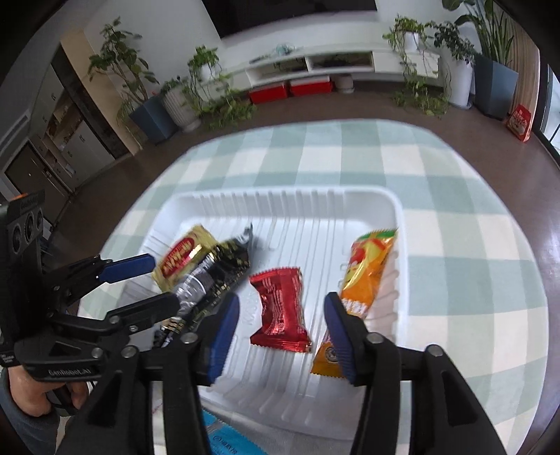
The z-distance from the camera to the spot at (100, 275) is 13.7 cm.
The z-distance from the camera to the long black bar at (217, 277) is 16.8 cm.
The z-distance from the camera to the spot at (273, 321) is 14.9 cm.
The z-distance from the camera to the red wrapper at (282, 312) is 15.0 cm.
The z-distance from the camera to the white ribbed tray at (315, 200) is 19.3 cm.
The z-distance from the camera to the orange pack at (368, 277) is 13.6 cm.
